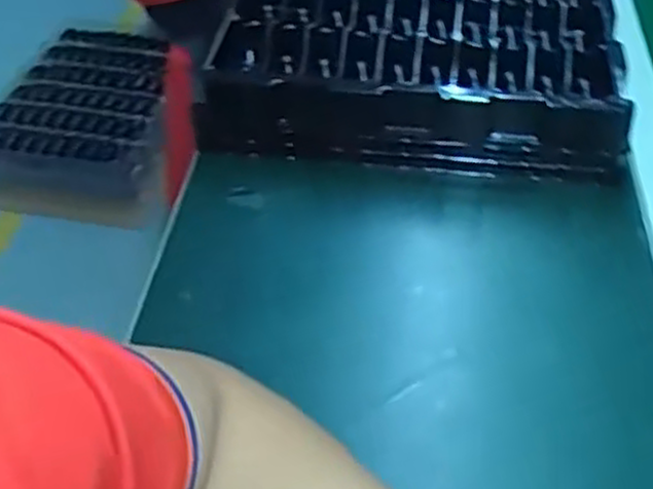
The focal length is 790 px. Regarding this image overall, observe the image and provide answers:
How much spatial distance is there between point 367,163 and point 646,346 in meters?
0.249

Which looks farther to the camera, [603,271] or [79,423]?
[603,271]

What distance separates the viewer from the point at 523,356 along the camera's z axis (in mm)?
506

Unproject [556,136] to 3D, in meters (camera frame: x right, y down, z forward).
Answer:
(0.173, -0.080, 0.579)

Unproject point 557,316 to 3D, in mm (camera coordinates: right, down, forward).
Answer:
(153, 49, 524)

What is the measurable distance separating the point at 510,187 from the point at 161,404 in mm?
348

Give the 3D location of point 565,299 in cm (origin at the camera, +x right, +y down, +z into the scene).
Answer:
(16.1, 3.8, 53.2)

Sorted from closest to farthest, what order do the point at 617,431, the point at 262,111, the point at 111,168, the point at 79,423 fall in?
1. the point at 79,423
2. the point at 617,431
3. the point at 262,111
4. the point at 111,168

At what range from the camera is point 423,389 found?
49.2cm

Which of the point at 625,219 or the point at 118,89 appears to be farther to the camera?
the point at 118,89

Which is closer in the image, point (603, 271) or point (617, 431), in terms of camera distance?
point (617, 431)

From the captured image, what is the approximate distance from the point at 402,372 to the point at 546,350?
9.4 centimetres

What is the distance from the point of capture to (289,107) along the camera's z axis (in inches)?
23.57

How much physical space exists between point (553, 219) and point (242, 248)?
8.95 inches

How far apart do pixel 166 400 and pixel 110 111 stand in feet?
4.695

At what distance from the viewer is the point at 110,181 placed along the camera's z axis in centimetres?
162.2

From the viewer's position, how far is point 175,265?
0.566 metres

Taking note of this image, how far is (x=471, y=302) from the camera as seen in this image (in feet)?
1.763

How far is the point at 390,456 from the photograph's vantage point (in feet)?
1.539

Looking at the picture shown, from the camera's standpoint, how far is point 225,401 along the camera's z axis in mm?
418

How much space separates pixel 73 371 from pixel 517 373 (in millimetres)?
292

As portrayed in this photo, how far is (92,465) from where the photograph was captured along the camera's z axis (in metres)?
0.279

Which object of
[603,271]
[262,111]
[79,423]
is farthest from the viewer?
[262,111]
